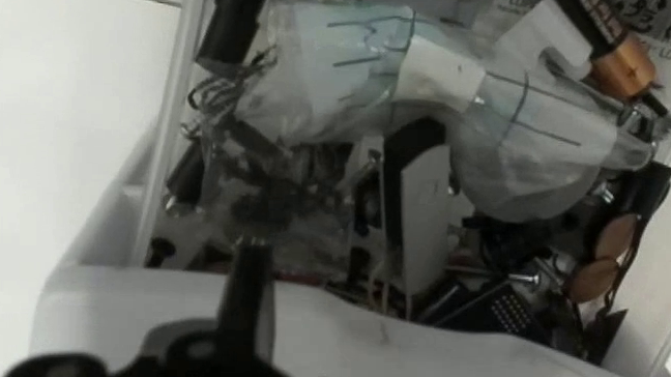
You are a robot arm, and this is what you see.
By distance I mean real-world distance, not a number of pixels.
From the spot at pixel (545, 134) to the spot at pixel (97, 300) it is thirteen centimetres.
From where the picture was taken, the spot at pixel (425, 177) is about twenty-two centimetres away.
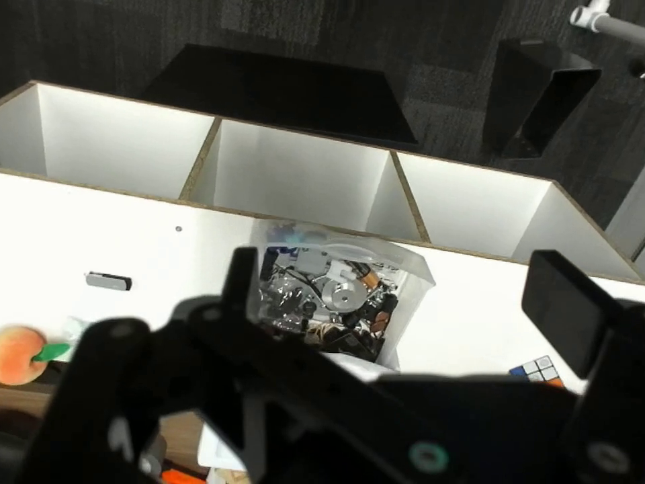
From the white table @ (36, 231) to the spot at pixel (510, 23) it is one hundred fifteen centimetres.
From where the picture was taken, the white table @ (36, 231) is about fifty-eight centimetres away.
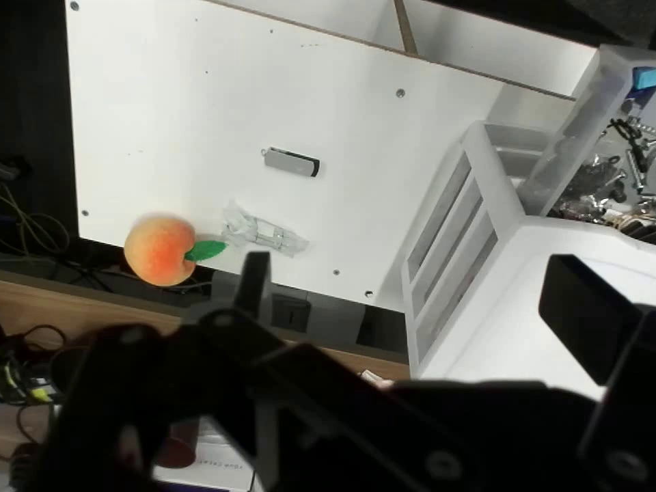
From the spot at pixel (365, 358) to the spot at pixel (207, 61) it is fifty-two centimetres.
From where the picture was taken, the silver-and-black USB flash drive @ (292, 162) is about fifty-one centimetres away.
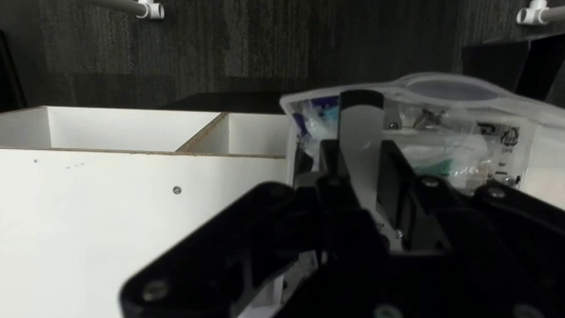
From the spot at pixel (426, 27) to the spot at pixel (274, 86) it is forty-seven centimetres.
From where the picture was taken, the spot at pixel (399, 41) is about one hundred nine centimetres away.
